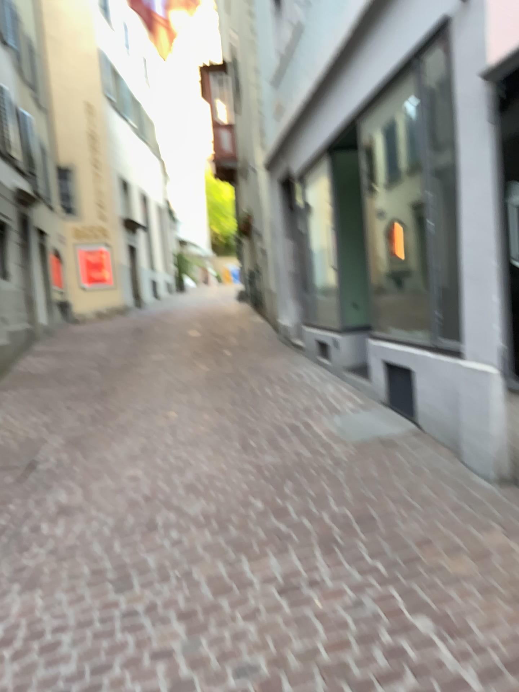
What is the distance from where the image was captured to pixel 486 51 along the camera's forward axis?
277cm

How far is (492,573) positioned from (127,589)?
155 centimetres

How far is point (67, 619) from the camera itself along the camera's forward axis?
2.47m

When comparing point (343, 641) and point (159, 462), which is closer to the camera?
point (343, 641)

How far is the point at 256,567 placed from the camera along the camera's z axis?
259 centimetres

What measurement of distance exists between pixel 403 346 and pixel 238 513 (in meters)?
1.90

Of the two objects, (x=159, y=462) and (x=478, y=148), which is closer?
(x=478, y=148)

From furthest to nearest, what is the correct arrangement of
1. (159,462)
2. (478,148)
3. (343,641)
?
(159,462) → (478,148) → (343,641)

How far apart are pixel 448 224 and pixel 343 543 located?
1.89 metres

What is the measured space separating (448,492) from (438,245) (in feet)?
4.88

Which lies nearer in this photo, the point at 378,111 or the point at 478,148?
the point at 478,148

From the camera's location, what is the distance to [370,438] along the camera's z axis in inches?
161

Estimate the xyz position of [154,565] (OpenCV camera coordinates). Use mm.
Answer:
(-496, 1077, 2771)

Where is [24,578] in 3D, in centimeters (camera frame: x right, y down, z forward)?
(-116, 119, 288)

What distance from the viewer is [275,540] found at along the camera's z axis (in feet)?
9.22

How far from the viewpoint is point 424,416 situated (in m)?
4.01

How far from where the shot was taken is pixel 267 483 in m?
3.52

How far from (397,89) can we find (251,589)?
3.33 meters

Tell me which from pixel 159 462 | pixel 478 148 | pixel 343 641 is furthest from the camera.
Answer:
pixel 159 462

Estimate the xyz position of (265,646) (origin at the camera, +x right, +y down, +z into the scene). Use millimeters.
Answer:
(23, 1090, 2064)

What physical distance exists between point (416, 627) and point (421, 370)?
2.17m

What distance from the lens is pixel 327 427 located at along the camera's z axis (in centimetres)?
448

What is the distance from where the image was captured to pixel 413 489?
3.12 meters
